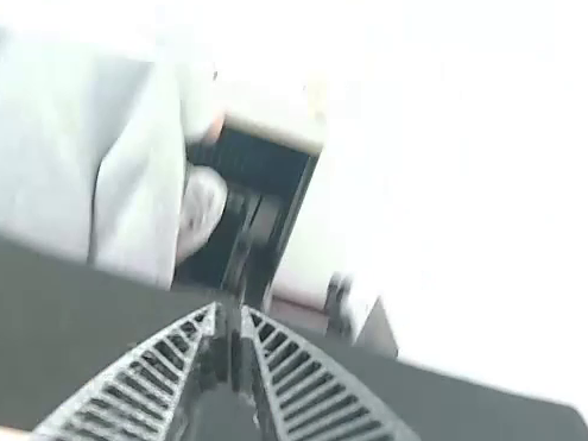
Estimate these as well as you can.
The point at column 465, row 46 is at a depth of 1.58 meters.
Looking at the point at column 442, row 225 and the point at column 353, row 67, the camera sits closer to the point at column 442, row 225.
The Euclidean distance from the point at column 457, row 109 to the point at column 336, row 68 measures 0.54 meters.
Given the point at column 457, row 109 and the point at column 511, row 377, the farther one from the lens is the point at column 457, row 109.
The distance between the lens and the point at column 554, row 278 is 1.14 meters.
